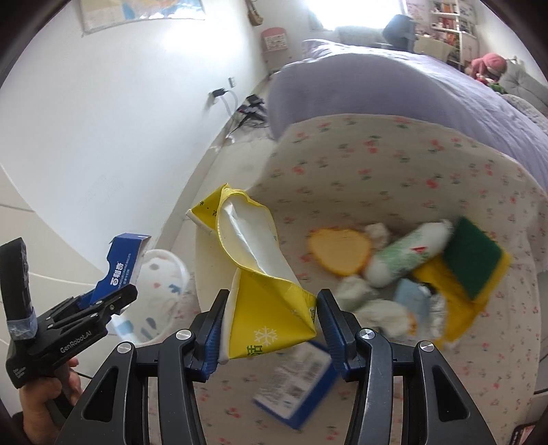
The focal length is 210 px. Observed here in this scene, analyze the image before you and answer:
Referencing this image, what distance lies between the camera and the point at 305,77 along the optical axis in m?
0.200

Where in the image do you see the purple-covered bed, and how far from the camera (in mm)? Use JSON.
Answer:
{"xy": [394, 86], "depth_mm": 151}

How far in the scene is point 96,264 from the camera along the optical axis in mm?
442

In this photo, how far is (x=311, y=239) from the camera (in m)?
0.247

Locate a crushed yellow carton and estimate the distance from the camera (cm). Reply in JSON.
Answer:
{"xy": [264, 307], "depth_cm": 9.2}

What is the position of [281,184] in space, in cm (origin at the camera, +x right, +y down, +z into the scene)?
(0.7, -6.9, 25.2)

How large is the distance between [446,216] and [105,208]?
768mm

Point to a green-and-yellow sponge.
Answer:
(474, 262)

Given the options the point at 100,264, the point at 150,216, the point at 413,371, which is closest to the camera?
the point at 413,371

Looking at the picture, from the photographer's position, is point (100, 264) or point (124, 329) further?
point (100, 264)

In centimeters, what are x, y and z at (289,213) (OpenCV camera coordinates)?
(2.1, -4.0, 31.3)

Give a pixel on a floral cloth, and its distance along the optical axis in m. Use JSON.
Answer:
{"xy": [376, 164], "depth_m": 0.187}

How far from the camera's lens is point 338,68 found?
17.5 cm

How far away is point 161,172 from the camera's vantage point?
2.342 ft

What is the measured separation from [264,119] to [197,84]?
0.525 metres

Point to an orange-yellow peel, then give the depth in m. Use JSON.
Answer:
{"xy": [338, 251], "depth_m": 0.242}

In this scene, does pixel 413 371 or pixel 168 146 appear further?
pixel 168 146

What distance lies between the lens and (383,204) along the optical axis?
214 mm

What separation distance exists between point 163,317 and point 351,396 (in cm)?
44.2

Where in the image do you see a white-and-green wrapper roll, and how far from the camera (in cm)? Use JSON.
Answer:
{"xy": [408, 260], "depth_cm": 19.1}

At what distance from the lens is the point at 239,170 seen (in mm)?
976

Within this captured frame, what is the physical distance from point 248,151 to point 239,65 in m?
1.054

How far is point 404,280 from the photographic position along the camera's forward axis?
0.191 m
